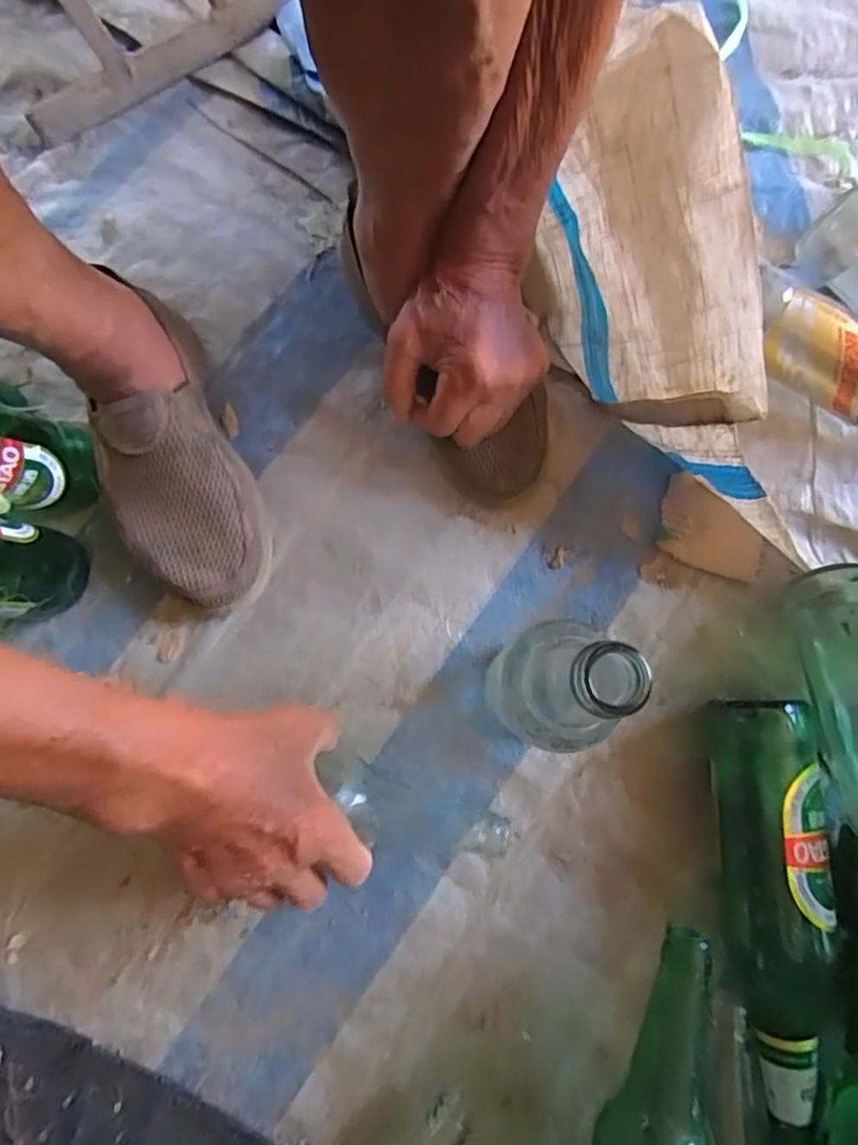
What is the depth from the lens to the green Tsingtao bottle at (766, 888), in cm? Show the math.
Opposite edges: (761, 701), (801, 1129)
Actual size across the line of sight: about 27.8 cm
Size in the image = sqrt((801 - 761)^2 + (1129 - 701)^2) = 430 px
Focal length: about 640 px
Distance = focal length * actual size / size in the image = 640 * 27.8 / 430 = 41.4 cm
